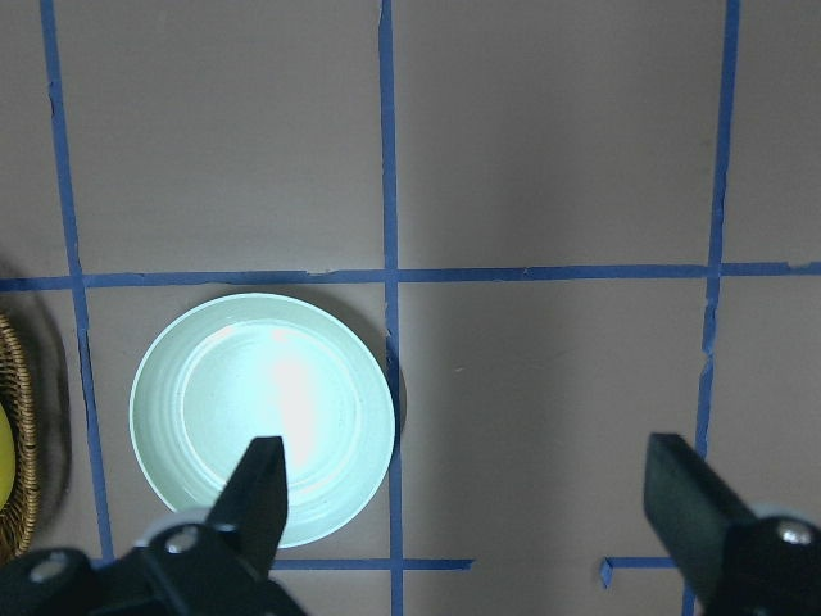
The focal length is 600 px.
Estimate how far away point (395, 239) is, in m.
0.444
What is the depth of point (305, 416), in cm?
46.2
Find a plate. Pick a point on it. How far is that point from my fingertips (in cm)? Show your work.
Where the fingertips would meet: pixel (463, 451), depth ≈ 15.9 cm
Plate: pixel (252, 365), depth ≈ 45.6 cm
Forward = object depth - fingertip depth = 45.6 - 15.9 = 29.7 cm
Right of the fingertips ≈ -13.9 cm
Down from the fingertips ≈ 0.6 cm
Distance = √(forward² + right² + down²) = √(29.7² + (-13.9)² + 0.6²) = 32.8 cm
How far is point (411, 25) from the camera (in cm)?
41.8
